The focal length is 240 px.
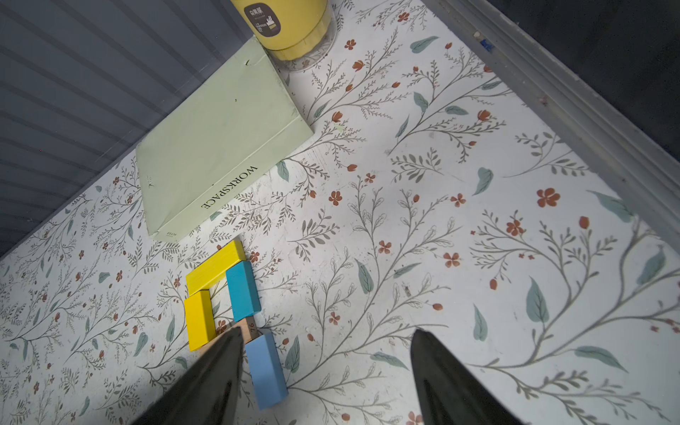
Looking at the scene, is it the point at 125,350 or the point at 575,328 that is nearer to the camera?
the point at 575,328

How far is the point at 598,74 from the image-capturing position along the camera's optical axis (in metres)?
0.242

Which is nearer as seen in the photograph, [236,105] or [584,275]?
[584,275]

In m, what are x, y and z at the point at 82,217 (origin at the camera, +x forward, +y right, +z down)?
(0.506, -0.527, 0.017)

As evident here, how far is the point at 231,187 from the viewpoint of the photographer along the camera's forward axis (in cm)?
33.4

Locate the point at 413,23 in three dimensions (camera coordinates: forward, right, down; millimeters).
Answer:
(308, 109, -224)

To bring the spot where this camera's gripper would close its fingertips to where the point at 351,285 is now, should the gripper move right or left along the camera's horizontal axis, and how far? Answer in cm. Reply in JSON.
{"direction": "right", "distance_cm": 2.3}

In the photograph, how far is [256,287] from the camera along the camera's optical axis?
296 mm

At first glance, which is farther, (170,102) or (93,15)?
(170,102)

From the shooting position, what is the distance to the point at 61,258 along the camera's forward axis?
49.6cm

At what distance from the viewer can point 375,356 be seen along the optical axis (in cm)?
22.9

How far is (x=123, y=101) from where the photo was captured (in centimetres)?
46.7

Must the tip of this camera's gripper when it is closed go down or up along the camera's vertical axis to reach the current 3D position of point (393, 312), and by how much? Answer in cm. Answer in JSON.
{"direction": "down", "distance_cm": 4.4}

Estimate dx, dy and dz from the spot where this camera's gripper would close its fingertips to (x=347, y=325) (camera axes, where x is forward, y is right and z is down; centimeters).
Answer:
(15.0, 1.8, 6.1)

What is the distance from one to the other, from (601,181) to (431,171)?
131mm

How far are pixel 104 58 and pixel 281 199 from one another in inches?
15.77

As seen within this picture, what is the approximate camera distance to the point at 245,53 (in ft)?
1.177

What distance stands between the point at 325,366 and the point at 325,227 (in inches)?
5.38

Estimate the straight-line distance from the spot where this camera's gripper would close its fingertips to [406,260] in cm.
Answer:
16.4

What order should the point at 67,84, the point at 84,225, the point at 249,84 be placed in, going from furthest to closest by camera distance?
the point at 84,225 > the point at 67,84 > the point at 249,84

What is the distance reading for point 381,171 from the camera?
27.4cm

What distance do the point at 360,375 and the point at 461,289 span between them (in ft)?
0.402

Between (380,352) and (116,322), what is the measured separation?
16.56 inches

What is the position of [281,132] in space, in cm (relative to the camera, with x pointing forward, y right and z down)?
(29.8, -6.0, -8.9)

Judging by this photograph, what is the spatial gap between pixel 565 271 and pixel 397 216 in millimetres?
139

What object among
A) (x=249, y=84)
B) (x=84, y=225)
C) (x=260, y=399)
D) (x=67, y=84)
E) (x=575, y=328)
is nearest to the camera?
(x=575, y=328)

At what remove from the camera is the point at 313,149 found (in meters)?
0.319
